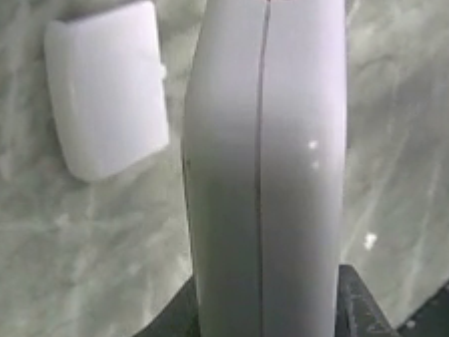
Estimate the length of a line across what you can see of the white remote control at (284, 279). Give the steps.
Physical size ≈ 1.6 cm
Edge pixels: (195, 279), (335, 279)
Size in the image = 335 − 195 = 140 px
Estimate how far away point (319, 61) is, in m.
0.084
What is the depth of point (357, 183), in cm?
35.2
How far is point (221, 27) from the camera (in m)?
0.088
